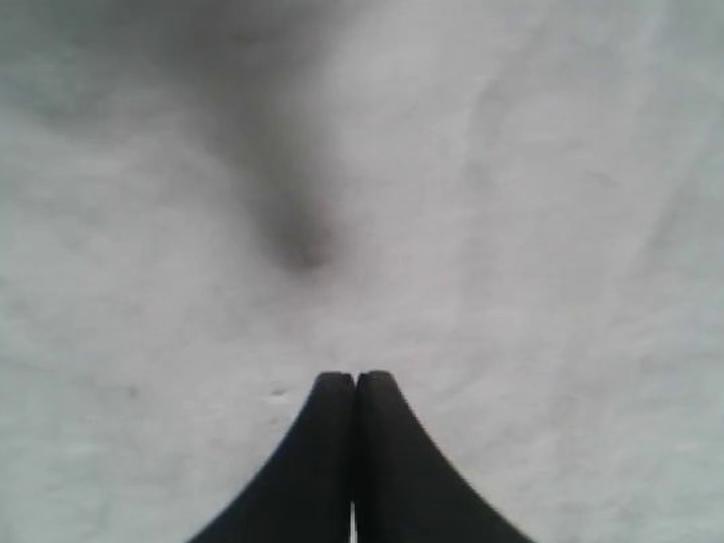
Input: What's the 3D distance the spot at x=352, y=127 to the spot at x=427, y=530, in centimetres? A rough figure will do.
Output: roughly 7 centimetres
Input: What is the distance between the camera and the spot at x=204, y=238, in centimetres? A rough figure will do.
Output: roughly 13 centimetres
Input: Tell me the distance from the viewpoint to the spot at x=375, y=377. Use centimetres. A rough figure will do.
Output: roughly 11 centimetres
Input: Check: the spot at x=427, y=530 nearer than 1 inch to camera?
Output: nope
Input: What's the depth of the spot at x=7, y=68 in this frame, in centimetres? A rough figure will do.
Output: roughly 11 centimetres
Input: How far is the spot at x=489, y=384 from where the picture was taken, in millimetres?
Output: roughly 147 millimetres
